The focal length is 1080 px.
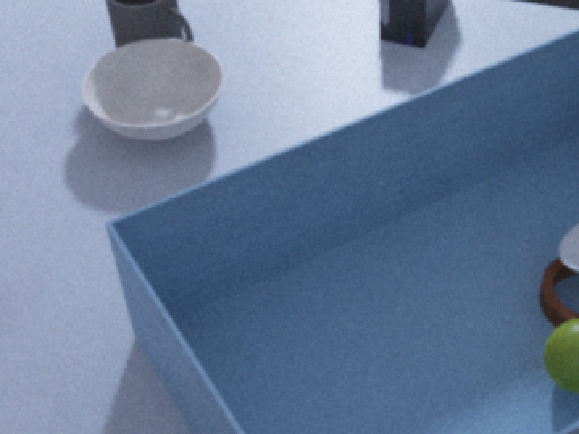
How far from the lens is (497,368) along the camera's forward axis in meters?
1.063

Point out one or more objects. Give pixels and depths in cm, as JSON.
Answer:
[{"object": "mug", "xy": [144, 18], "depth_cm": 137.2}, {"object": "bowl", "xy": [154, 87], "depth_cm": 139.7}]

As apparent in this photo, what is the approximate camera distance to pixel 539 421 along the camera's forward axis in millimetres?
1016

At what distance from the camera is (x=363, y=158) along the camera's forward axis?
1.121 metres

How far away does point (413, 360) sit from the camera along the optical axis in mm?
1076

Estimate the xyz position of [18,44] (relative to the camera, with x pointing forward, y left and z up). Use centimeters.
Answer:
(149.2, 36.7, 23.4)

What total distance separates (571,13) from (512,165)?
33.3 cm

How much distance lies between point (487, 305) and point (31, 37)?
75.6 cm

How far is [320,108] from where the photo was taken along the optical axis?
1.362m

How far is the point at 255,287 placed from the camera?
1156 millimetres

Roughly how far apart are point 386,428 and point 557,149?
0.446 m

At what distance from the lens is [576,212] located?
1206 millimetres

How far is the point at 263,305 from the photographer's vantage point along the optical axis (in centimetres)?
113.9

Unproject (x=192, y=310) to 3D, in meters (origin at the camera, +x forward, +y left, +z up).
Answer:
(1.136, 0.100, -0.097)

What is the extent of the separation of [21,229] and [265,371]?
1.152 feet
